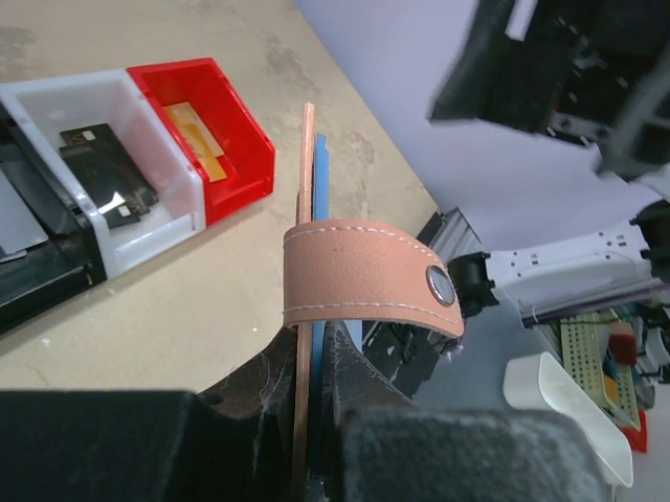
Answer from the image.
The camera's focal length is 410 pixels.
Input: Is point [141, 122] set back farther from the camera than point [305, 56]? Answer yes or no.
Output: no
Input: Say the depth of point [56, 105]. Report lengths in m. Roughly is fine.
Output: Estimated at 0.39 m.
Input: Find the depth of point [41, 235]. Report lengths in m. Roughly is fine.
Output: It's roughly 0.38 m from the lens.
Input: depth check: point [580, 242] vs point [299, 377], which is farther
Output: Point [580, 242] is the more distant one.
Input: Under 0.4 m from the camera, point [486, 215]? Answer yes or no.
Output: no
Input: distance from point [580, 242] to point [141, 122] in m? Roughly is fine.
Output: 0.56 m
